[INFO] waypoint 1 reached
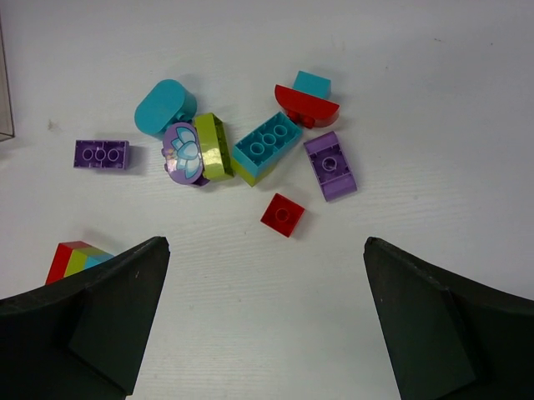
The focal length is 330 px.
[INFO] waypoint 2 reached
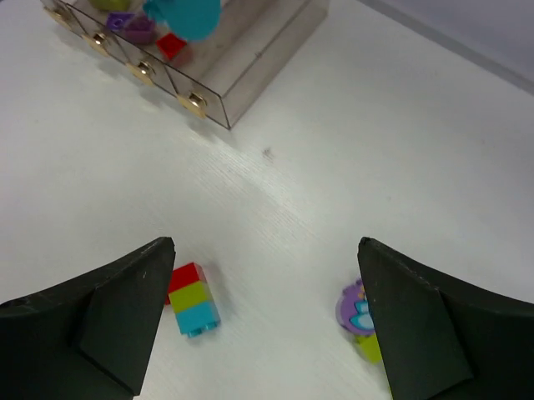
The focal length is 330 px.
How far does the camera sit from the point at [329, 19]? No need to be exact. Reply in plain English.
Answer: I'd say 438 millimeters.
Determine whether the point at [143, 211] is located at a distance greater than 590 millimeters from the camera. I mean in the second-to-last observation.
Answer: no
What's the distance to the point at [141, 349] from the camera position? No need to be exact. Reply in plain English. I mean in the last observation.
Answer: It's roughly 115 millimeters from the lens.
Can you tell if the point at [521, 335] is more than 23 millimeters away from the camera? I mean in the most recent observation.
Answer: yes
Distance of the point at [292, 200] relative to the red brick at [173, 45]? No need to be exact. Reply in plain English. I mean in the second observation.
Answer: roughly 246 millimeters
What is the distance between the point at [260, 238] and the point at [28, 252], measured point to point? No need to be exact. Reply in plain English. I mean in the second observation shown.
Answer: Estimated: 254 millimeters.
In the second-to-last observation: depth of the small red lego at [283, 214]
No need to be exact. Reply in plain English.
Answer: I'd say 312 millimeters.
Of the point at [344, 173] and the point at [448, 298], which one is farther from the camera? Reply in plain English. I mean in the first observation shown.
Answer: Looks like the point at [344, 173].
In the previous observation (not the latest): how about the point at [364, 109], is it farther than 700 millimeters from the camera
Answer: no
